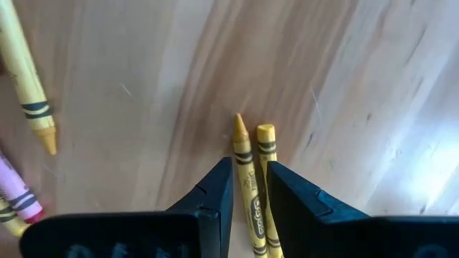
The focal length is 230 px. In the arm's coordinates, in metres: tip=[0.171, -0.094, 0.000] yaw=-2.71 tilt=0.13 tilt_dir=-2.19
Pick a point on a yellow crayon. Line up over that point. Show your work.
Yellow crayon: at (18, 60)
Spot straight below the gripper: (252, 161)
Error right in the picture ≈ -0.095 m
Error up in the picture ≈ 0.049 m
Picture right, in the arm's axes = (cos(yaw), sin(yaw)) = (cos(-2.71), sin(-2.71)) = (-0.908, -0.418)
Picture up, in the arm's axes = (-sin(yaw), cos(yaw)) = (0.418, -0.908)
Move = error right × picture right + error up × picture up = -0.095 × (-0.908, -0.418) + 0.049 × (0.418, -0.908) = (0.107, -0.005) m
Target = tip + move = (0.171, -0.094) + (0.107, -0.005) = (0.278, -0.099) m
Distance to move = √(0.107² + (-0.005)²) = 0.107 m
Lined up before the move (within 0.02 m)? 0.107 ≥ 0.02, so no
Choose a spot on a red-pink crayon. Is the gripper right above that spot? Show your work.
Red-pink crayon: at (19, 196)
Spot straight below the gripper: (252, 161)
Error right in the picture ≈ -0.110 m
Error up in the picture ≈ -0.012 m
Picture right, in the arm's axes = (cos(yaw), sin(yaw)) = (cos(-2.71), sin(-2.71)) = (-0.908, -0.418)
Picture up, in the arm's axes = (-sin(yaw), cos(yaw)) = (0.418, -0.908)
Move = error right × picture right + error up × picture up = -0.110 × (-0.908, -0.418) + (-0.012) × (0.418, -0.908) = (0.095, 0.057) m
Target = tip + move = (0.171, -0.094) + (0.095, 0.057) = (0.266, -0.037) m
Distance to move = √(0.095² + 0.057²) = 0.111 m
Lined up (within 0.02 m)? 0.111 ≥ 0.02, so no
